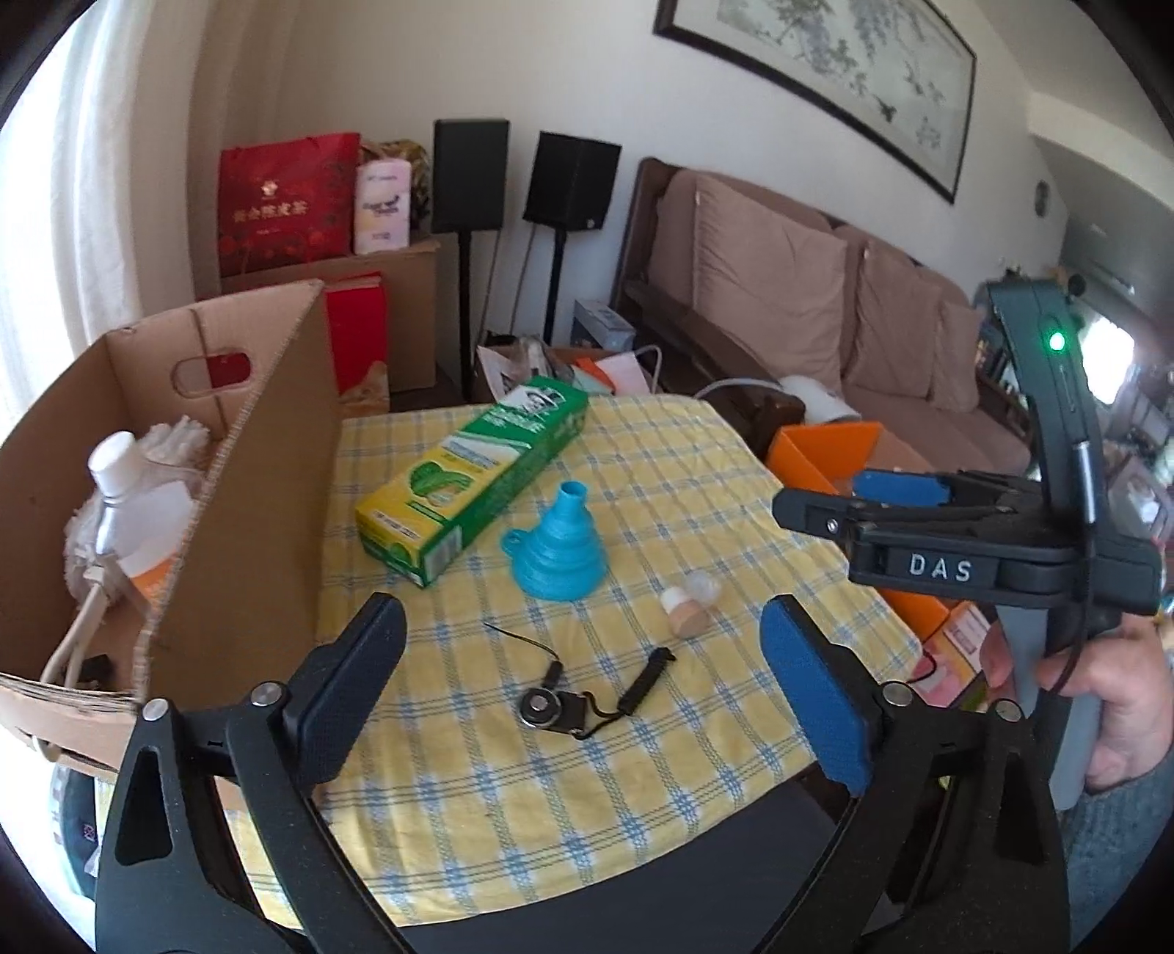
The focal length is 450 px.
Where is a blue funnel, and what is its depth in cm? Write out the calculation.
Position in the image: (560, 561)
Opposite edges: (512, 558), (596, 533)
Size in pixels = √((596 − 512)² + (558 − 533)²) = 88 px
Physical size ≈ 5.7 cm
Depth = focal length × physical size ÷ size in pixels = 450 × 5.7 ÷ 88 = 29.1 cm
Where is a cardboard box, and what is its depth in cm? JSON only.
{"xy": [234, 624], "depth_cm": 12.2}
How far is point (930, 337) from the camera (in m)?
1.30
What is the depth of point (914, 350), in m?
1.28
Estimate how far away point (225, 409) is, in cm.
32.0
